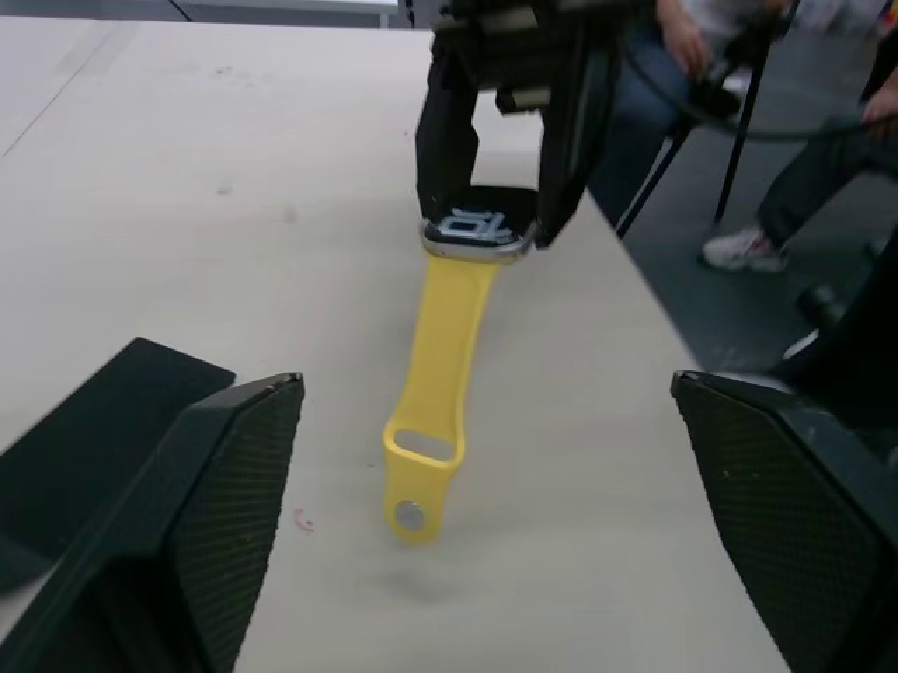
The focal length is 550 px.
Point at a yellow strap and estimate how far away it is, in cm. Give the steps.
Pixel: (456, 283)
Edge pixels: (406, 540), (457, 260)
Size in pixels = sqrt((457 - 406)^2 + (540 - 260)^2) = 285 px
Actual size ≈ 10.2 cm
Depth = focal length * actual size / size in pixels = 550 * 10.2 / 285 = 19.7 cm
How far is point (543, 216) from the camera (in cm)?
17.4
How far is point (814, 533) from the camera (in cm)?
6.4
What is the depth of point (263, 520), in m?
0.080
